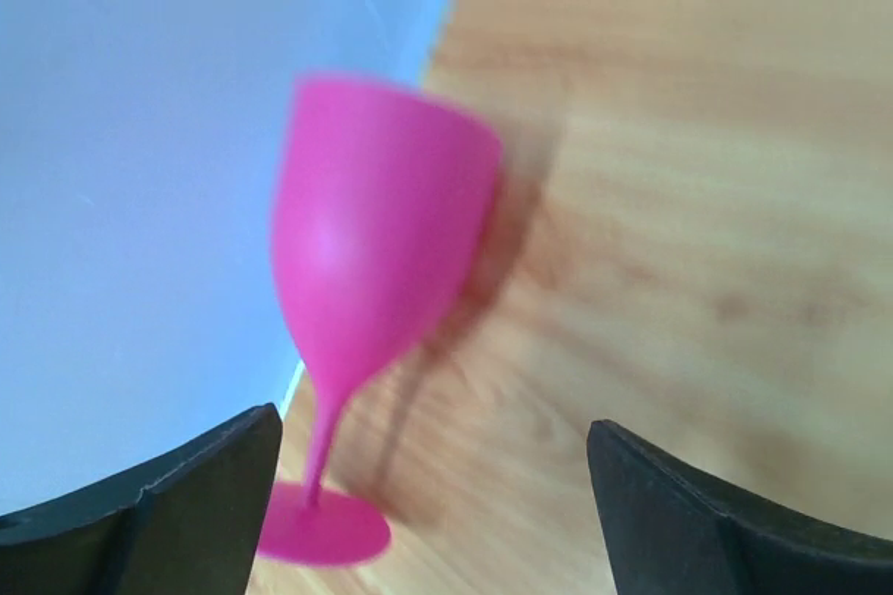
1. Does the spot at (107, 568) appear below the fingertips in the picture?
Yes.
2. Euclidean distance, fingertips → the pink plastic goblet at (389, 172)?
Around 86 mm to the pink plastic goblet.
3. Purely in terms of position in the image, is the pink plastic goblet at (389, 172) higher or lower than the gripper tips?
In the image, the pink plastic goblet at (389, 172) appears higher than the gripper tips.
